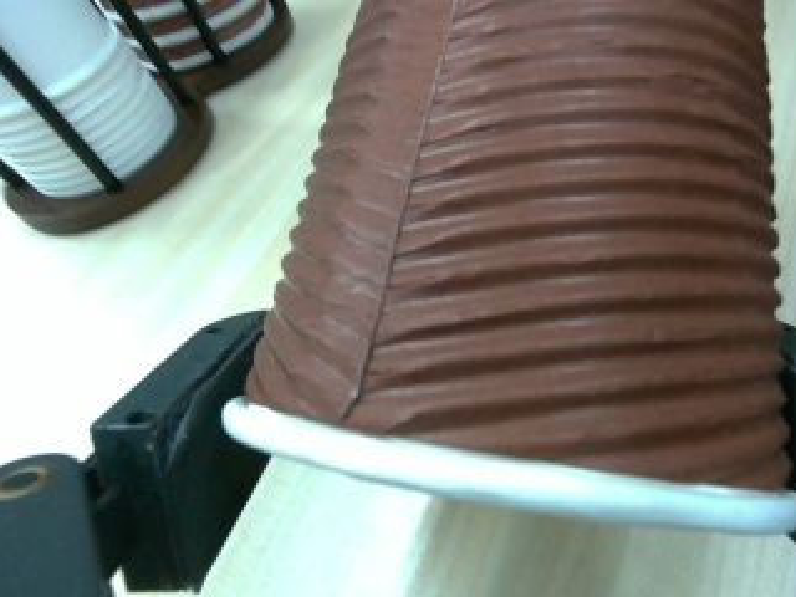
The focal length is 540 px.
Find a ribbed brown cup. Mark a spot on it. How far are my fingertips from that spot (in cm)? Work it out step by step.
Where the fingertips would meet: pixel (491, 334), depth ≈ 11.4 cm
Ribbed brown cup: pixel (523, 312), depth ≈ 5.6 cm
Forward = object depth - fingertip depth = 5.6 - 11.4 = -5.8 cm
Right of the fingertips ≈ -0.2 cm
Down from the fingertips ≈ -0.6 cm
Total distance = √(forward² + right² + down²) = √((-5.8)² + (-0.2)² + (-0.6)²) = 5.8 cm
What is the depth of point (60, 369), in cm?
20.4
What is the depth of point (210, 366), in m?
0.074
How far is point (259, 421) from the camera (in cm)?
6.4
